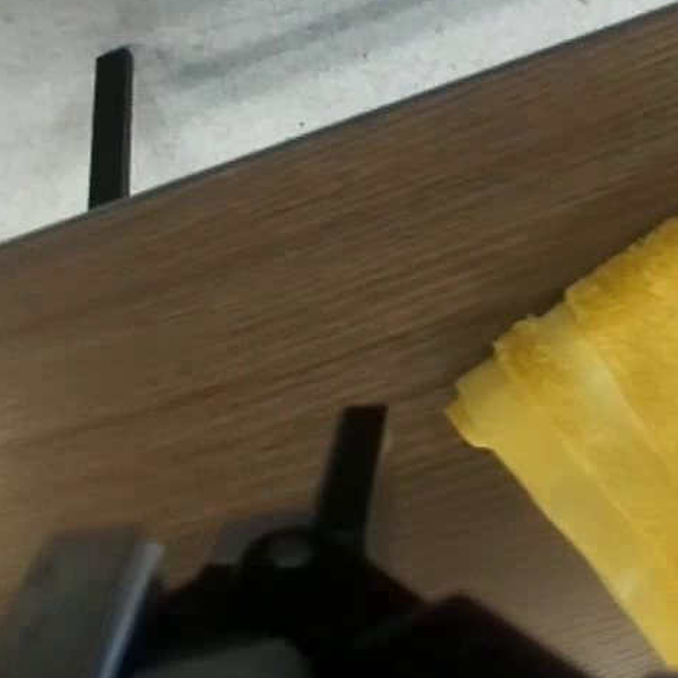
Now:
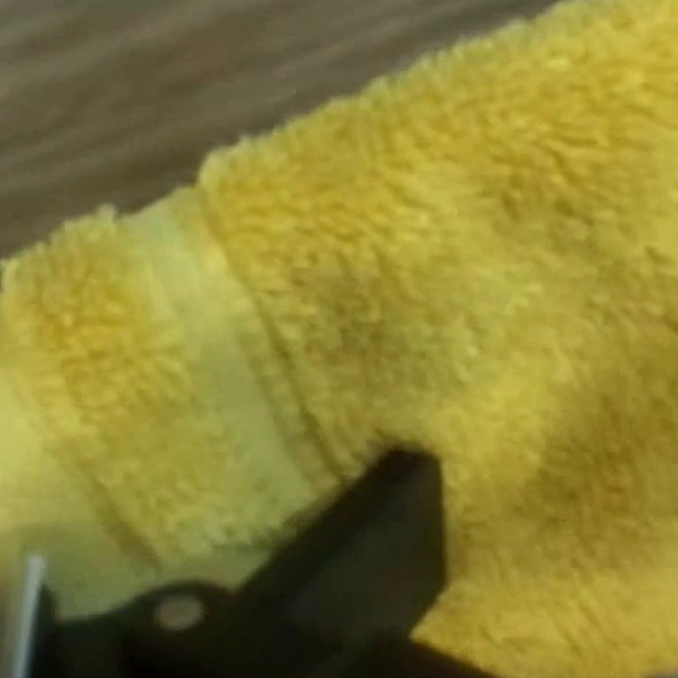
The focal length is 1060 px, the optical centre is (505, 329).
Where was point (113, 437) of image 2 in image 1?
[666, 477]
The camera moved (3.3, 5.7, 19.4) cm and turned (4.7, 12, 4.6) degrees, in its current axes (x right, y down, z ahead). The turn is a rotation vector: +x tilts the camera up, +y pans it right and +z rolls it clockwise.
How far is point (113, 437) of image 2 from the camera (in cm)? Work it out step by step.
Match in image 1: (666, 477)
Lens distortion: small
Without the rotation = (666, 477) rotated by (-4.7, -12, -4.6) degrees = (458, 560)
Disparity in x = 458 − 113 = 345 px
Pixels from centre = 458 − 505 = -47 px
Depth = (focal length × move right − pixels from centre × move ahead) / disparity = (1060 × 3.3 − (-47) × 19.4) / 345 = (3498 − (-911.8)) / 345 = 4409.8 / 345 = 12.8 cm
